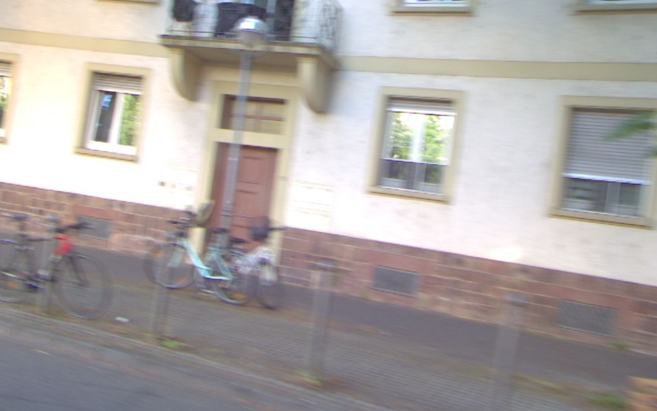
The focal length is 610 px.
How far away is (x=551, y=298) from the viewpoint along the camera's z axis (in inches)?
357

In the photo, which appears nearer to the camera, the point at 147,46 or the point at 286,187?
the point at 286,187

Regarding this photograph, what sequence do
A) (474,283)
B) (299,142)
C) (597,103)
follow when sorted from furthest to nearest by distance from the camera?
(299,142)
(474,283)
(597,103)

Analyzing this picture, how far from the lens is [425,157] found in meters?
10.4

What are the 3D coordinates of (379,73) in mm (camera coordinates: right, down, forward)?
(886, -2201, 10593)

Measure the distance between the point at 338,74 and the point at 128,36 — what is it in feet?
14.9

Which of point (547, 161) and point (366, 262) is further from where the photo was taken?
point (366, 262)

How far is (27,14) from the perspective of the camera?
12779 millimetres

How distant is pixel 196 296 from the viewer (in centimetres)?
859

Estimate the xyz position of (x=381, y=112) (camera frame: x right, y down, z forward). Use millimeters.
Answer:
(918, -1535, 10503)

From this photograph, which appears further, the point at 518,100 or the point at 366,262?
the point at 366,262

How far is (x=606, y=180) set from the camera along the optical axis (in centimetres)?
904

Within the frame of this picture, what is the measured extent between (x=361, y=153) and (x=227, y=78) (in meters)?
3.05

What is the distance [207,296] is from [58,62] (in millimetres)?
6847

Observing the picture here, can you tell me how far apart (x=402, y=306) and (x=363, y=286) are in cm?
77

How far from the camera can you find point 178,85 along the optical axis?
11.3 metres

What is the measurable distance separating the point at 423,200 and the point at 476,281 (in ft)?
5.04

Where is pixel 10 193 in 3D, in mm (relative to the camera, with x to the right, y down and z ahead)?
(-6477, -234, 12579)

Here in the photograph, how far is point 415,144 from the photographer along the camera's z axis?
1046 centimetres

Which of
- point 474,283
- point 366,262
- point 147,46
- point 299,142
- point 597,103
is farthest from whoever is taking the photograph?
point 147,46

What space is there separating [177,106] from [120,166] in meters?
1.65

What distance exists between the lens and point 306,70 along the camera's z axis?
33.8 feet

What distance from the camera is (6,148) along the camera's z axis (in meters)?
12.7
